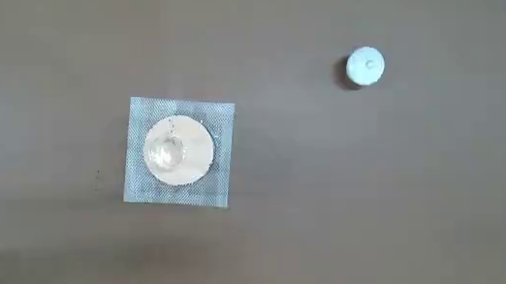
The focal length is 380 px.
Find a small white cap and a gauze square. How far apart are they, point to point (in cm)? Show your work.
Small white cap: pixel (366, 62), depth ≈ 52.3 cm
Gauze square: pixel (142, 188), depth ≈ 45.6 cm
Gap in the image plane ≈ 34.9 cm
Depth gap = 52.3 - 45.6 = 6.7 cm
Total distance = sqrt(gap in the image plane^2 + depth gap^2) = sqrt(34.9^2 + 6.7^2) = 35.5 cm
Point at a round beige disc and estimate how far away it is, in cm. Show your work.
Position in the image: (179, 143)
Edges: (143, 150), (213, 150)
Span in the image = 213 - 143 = 70 px
Actual span ≈ 8.2 cm
Distance from the camera = focal length * actual span / span in the image = 380 * 8.2 / 70 = 44.5 cm
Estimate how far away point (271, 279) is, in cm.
58.8
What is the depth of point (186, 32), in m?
0.558
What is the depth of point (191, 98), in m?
0.567
